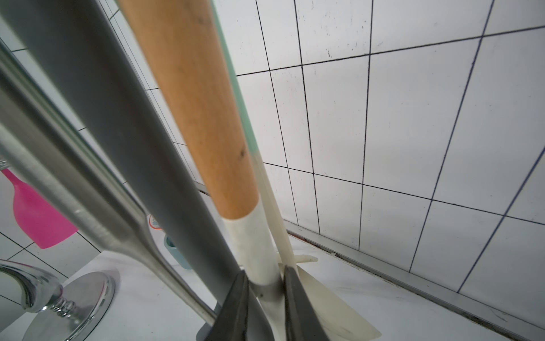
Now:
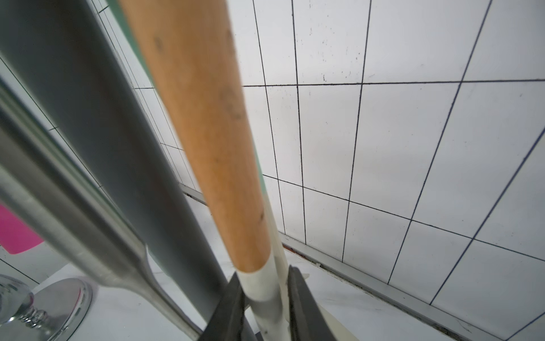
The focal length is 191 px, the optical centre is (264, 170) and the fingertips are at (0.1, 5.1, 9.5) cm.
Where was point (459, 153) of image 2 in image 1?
[484, 118]
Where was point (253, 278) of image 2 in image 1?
[239, 227]
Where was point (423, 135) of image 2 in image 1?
[441, 102]
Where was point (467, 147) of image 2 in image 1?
[492, 110]
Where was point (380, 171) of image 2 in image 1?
[395, 149]
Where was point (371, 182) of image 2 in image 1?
[386, 162]
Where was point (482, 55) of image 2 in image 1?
[505, 4]
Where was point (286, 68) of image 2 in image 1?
[289, 49]
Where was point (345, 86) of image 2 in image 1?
[351, 59]
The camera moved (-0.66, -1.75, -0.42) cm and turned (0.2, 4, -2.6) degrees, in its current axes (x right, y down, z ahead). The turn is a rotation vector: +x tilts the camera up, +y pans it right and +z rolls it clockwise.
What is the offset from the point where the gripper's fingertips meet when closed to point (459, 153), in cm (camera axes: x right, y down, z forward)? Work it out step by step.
Same point in image 1: (484, 118)
Lens distortion: small, but non-square pixels can throw off triangulation
Estimated depth ≈ 18.5 cm
Right of the camera = (x - centre x) × depth / focal length = (459 - 264) × 18.5 / 191 = 18.9 cm
Down from the camera = (y - centre y) × depth / focal length = (153 - 170) × 18.5 / 191 = -1.6 cm
Offset = (right, down, depth) - fingertips = (18.9, -1.6, 18.5) - (0.1, 5.1, 9.5) = (18.8, -6.7, 9.0) cm
Between the fingers? no
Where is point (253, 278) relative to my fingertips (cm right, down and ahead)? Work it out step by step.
Same point in image 1: (239, 227)
Lens distortion: small
With the camera's turn undone = (239, 227) rotated by (-0.2, -4, 2.6) degrees = (223, 227)
Disparity in y = 227 - 278 = -51 px
Pixels from centre = 227 - 170 = 57 px
Depth = (focal length × move down - pixels from centre × move ahead) / disparity = (191 × (-1.75) - 57 × (-0.42)) / (-51) = (-334.25 - (-23.94)) / (-51) = -310.31 / (-51) = 6.1 cm
Right of the camera ≈ -0.4 cm
Down from the camera ≈ 3.2 cm
Offset = (right, down, depth) - fingertips = (-0.4, 3.2, 6.1) - (0.1, 5.1, 9.5) = (-0.5, -1.9, -3.4) cm
Between the fingers? no
